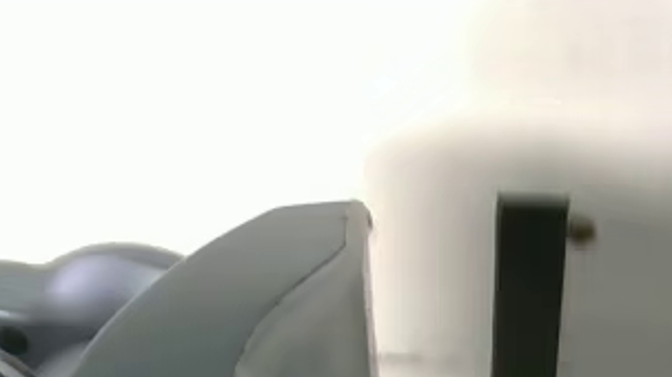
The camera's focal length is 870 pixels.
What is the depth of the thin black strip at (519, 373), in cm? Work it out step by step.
Real span ≈ 1.9 cm
Edges: (494, 372), (556, 375)
Apparent span = sqrt((556 - 494)^2 + (375 - 372)^2) = 62 px
Distance = focal length * real span / apparent span = 870 * 1.9 / 62 = 26.7 cm
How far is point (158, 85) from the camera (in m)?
0.25
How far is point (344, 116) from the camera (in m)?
0.24
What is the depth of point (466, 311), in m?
0.26
